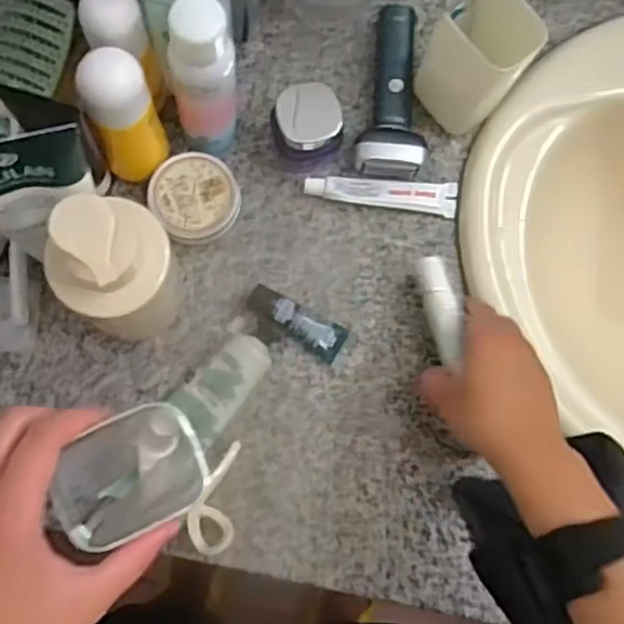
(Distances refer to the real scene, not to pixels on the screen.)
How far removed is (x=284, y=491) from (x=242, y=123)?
0.296m

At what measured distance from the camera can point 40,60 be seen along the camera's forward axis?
61.0 cm

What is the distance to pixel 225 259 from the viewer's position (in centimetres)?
60.5

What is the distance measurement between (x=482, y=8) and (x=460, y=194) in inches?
5.89

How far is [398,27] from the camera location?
2.053 feet

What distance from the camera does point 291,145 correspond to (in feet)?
1.923

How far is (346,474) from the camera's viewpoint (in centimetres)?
58.3

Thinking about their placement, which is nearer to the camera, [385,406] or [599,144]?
[385,406]

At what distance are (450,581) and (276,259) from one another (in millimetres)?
276

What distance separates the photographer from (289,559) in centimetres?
56.6

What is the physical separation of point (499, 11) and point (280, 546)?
0.412 m

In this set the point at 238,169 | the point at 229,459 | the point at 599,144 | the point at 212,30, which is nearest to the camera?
the point at 212,30

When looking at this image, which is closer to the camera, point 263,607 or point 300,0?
point 300,0

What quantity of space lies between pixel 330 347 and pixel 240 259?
0.330 ft

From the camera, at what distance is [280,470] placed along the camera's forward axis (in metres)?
0.579

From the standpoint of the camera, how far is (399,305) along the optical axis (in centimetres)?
60.9

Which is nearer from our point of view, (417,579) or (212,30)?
(212,30)

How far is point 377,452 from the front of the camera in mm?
588

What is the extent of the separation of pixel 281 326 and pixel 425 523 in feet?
0.601

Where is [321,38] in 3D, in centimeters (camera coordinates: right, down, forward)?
(0.8, -23.3, 64.4)

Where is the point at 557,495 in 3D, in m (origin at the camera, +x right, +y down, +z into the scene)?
(0.141, 0.105, 0.447)

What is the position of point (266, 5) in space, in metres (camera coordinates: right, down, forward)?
(-0.039, -0.262, 0.645)

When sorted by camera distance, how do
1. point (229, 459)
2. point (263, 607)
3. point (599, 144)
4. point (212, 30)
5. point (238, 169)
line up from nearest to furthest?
point (212, 30)
point (229, 459)
point (238, 169)
point (599, 144)
point (263, 607)
